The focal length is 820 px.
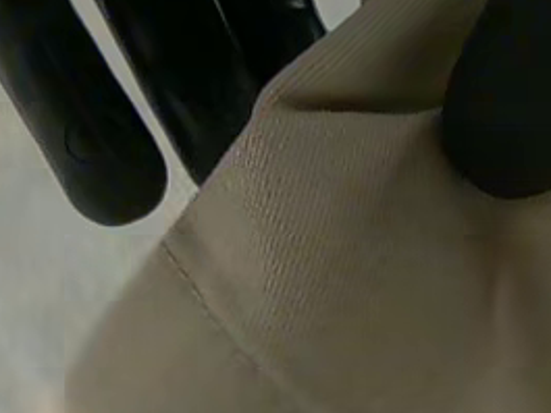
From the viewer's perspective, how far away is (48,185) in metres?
0.614

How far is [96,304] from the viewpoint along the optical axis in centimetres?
63.8

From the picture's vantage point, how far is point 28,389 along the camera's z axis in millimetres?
643

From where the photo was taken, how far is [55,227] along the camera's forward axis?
2.039 ft
